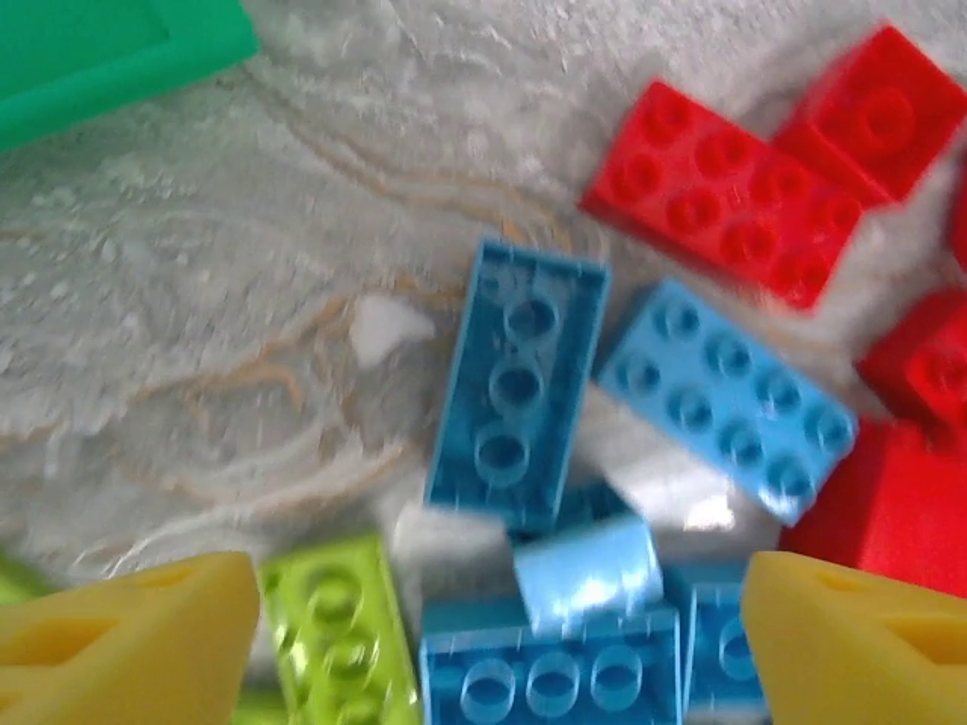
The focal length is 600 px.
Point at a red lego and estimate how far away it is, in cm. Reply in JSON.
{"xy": [686, 182], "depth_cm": 14.1}
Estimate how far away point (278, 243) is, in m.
0.153
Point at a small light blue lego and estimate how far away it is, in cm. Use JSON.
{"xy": [719, 393], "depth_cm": 14.6}
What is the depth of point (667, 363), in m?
0.144
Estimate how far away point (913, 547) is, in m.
0.141
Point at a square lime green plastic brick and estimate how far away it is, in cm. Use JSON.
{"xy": [330, 595], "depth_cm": 15.1}
